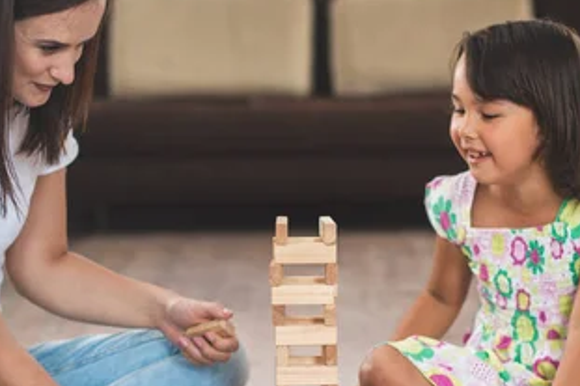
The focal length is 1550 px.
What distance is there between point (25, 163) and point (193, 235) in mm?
2628

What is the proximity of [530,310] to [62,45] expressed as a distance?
687 millimetres

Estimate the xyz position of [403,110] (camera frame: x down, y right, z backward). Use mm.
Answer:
(-235, 327, -4453)

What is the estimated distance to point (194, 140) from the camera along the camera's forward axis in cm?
448

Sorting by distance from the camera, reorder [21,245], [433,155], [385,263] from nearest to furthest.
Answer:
[21,245], [385,263], [433,155]

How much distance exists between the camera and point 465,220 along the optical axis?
6.47 ft

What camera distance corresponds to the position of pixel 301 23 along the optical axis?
4.96 metres

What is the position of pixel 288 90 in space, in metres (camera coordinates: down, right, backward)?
(-0.32, -0.01, -4.91)

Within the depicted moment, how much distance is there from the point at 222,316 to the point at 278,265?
0.82ft

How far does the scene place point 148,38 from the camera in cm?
491

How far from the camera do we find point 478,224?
1972 millimetres

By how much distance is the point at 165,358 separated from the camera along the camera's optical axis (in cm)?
185

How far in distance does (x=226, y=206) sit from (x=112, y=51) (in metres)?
0.62

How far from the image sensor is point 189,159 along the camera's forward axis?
14.8 feet

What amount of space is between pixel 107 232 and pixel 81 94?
9.27 feet

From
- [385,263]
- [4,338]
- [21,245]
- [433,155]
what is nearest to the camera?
[4,338]

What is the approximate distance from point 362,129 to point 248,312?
1.45 metres

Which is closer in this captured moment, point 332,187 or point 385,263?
point 385,263

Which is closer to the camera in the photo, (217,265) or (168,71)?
(217,265)

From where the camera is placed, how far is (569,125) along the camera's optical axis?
6.11 feet

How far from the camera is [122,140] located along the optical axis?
177 inches

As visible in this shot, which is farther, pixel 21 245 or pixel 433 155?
pixel 433 155

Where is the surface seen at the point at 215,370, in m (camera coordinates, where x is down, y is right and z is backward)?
(0.22, -0.09, -1.88)
